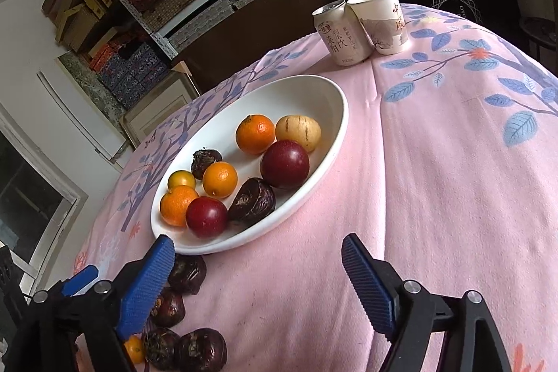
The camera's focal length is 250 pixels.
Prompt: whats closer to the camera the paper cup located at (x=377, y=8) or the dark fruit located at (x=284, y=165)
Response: The dark fruit

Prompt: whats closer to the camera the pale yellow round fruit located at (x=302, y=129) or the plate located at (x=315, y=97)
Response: The pale yellow round fruit

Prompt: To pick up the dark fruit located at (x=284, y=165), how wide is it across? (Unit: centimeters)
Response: 3.9 centimeters

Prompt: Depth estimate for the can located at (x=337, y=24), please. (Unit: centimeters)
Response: 27.1 centimeters

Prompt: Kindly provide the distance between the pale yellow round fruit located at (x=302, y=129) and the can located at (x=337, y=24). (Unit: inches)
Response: 7.4 inches

